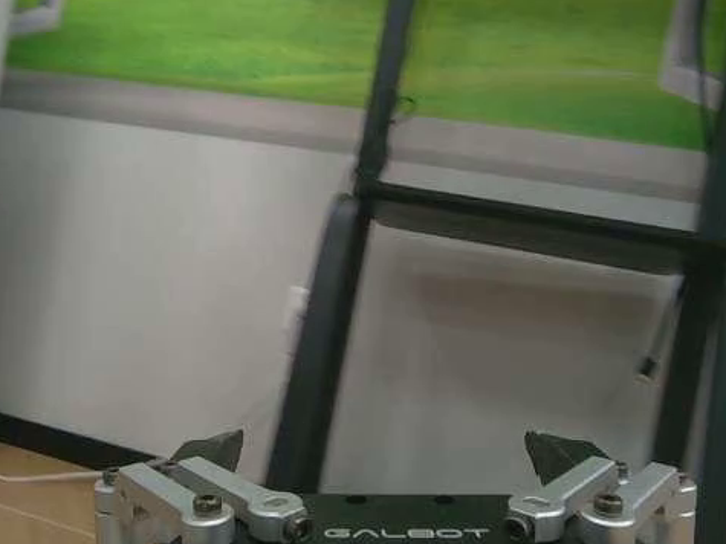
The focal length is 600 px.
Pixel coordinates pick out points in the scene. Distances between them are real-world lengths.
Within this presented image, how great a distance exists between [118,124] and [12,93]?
26.2cm

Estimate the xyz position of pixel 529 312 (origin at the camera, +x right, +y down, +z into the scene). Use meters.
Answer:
(0.284, 0.071, 1.024)

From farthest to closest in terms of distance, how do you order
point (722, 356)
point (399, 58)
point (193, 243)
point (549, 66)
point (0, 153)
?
point (0, 153) > point (193, 243) > point (549, 66) > point (399, 58) > point (722, 356)

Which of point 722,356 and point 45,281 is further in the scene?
point 45,281

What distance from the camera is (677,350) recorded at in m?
0.871

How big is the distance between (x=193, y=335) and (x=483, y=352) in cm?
54.8

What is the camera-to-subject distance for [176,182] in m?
1.174

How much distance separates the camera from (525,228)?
793 mm

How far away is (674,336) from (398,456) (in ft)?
1.612

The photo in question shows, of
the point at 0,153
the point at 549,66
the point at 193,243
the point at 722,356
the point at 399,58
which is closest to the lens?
the point at 722,356

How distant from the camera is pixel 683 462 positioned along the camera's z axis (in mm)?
845

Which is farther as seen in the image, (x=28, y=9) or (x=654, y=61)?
(x=28, y=9)

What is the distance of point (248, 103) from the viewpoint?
1.155 m

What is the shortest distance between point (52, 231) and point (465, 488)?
0.961 m

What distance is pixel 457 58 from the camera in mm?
1080

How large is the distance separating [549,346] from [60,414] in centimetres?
96.9

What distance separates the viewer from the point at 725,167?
877 mm

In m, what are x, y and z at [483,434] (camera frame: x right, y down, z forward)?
(0.209, 0.284, 1.024)

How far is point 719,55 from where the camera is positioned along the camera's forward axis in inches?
38.94

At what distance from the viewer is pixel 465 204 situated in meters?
0.756

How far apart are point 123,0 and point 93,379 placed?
0.769 meters

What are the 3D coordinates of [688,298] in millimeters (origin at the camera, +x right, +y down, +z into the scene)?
(476, 40, 874)
